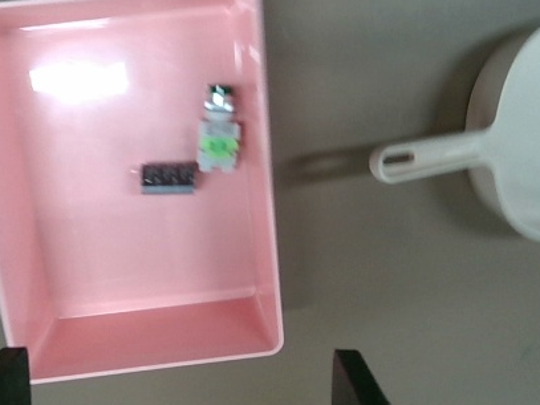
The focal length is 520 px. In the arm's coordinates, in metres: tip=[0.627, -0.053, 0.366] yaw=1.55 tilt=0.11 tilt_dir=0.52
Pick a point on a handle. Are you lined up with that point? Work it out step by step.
Handle: pixel (435, 156)
Spot straight below the gripper: (182, 182)
Gap right in the picture ≈ 0.229 m
Gap up in the picture ≈ 0.028 m
Picture right, in the arm's axes = (cos(yaw), sin(yaw)) = (cos(1.55), sin(1.55)) = (0.021, 1.000)
Picture up, in the arm's axes = (-sin(yaw), cos(yaw)) = (-1.000, 0.021)
Move = gap right × picture right + gap up × picture up = 0.229 × (0.021, 1.000) + 0.028 × (-1.000, 0.021) = (-0.023, 0.230) m
Goal = tip + move = (0.627, -0.053) + (-0.023, 0.230) = (0.604, 0.177) m
Distance to move = √((-0.023)² + 0.230²) = 0.231 m
Lined up (within 0.02 m)? 0.231 ≥ 0.02, so no
